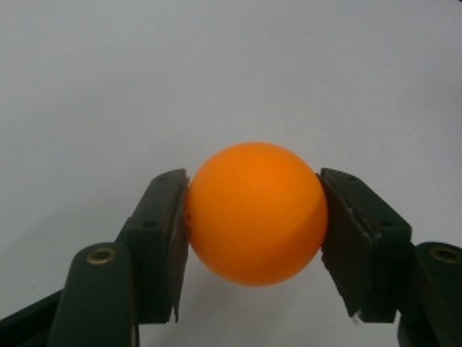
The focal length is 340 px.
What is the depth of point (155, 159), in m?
0.168
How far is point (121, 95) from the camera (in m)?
0.185
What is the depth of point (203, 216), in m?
0.078
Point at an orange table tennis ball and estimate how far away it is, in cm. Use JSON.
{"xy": [255, 203], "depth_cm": 7.1}
